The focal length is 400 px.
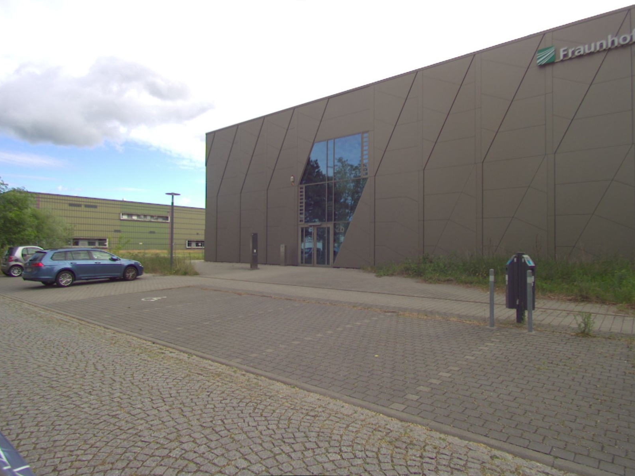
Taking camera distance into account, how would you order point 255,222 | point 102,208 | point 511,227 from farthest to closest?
point 102,208, point 255,222, point 511,227

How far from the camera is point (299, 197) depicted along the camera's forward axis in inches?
971

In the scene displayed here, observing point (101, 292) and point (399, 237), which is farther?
point (399, 237)

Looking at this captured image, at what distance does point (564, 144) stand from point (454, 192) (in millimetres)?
4562

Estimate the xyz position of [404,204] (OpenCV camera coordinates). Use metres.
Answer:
(4.36, -1.66, 20.09)

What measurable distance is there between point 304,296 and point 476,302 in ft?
16.0

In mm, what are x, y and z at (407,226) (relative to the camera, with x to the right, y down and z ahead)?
(4493, -549, 20038)

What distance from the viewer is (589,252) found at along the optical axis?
50.4 ft

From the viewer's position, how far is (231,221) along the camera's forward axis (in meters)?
28.6

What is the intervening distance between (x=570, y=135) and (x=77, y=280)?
20161 mm

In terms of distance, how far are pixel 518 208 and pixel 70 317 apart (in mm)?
16496

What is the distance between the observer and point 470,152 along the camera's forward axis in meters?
18.2

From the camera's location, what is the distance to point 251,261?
2734 centimetres

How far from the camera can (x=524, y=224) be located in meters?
16.8

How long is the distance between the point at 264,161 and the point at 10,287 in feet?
51.4

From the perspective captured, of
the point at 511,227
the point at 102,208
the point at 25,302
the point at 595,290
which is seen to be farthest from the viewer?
the point at 102,208

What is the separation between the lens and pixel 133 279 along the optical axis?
1711 cm

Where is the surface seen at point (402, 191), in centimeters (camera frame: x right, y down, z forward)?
(428, -230, 2023)

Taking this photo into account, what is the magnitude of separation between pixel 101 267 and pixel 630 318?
17167 mm

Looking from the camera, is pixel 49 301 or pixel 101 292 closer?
pixel 49 301

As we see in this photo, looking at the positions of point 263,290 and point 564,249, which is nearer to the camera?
point 263,290

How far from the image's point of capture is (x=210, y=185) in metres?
30.4

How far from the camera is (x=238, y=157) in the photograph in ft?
92.8
